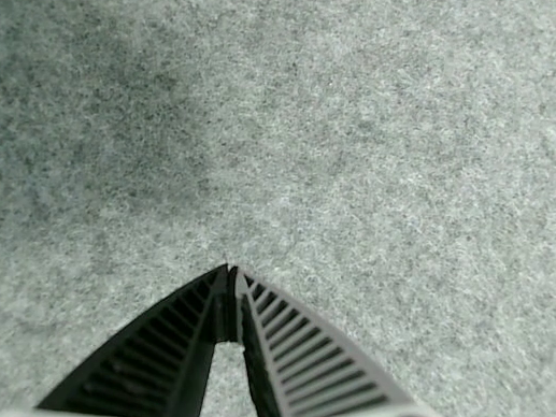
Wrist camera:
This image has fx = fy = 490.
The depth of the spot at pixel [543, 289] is 19.1 centimetres.
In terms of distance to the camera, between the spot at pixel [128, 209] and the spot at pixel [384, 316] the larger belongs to the spot at pixel [384, 316].
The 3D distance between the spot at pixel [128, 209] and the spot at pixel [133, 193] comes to 0.5 centimetres.
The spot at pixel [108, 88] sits 14.5 centimetres from the camera.
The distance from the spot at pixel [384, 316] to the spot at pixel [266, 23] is 10.5 centimetres.
